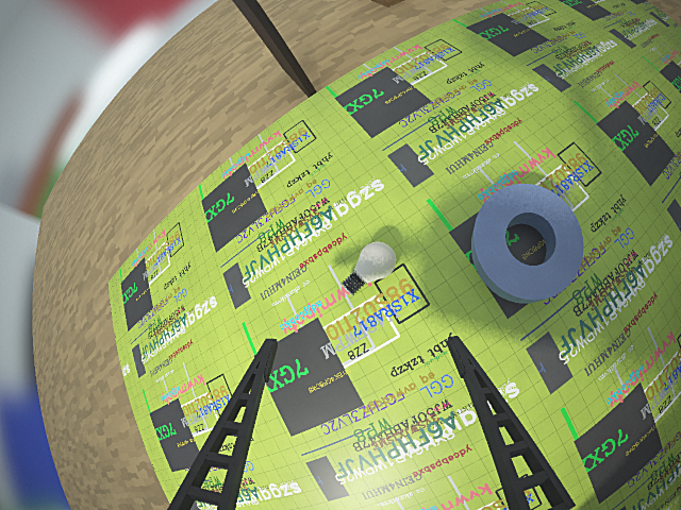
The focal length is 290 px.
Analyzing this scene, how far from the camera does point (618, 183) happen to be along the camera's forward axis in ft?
0.460

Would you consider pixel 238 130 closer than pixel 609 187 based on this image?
No

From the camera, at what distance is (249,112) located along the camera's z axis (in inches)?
58.41

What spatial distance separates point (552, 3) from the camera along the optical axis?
191 mm

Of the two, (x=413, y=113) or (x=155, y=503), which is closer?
(x=413, y=113)

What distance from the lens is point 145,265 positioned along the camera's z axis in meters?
0.282

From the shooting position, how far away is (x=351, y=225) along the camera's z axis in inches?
8.05

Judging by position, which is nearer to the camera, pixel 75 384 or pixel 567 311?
pixel 567 311

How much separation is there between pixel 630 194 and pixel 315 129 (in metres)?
0.264

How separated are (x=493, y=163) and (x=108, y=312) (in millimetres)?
2228

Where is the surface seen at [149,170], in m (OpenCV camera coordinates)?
(-1.378, -0.610, 1.749)

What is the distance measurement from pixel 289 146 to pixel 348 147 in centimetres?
5.7

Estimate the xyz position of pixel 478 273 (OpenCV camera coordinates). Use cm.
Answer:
(8.4, 1.1, 16.6)

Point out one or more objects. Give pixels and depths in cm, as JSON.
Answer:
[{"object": "bulb", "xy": [370, 267], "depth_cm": 17.0}]

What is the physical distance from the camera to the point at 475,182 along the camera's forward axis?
18.1 centimetres

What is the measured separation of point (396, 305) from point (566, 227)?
0.382ft

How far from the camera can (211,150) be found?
151.0cm

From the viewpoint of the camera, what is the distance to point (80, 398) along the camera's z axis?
1527 millimetres
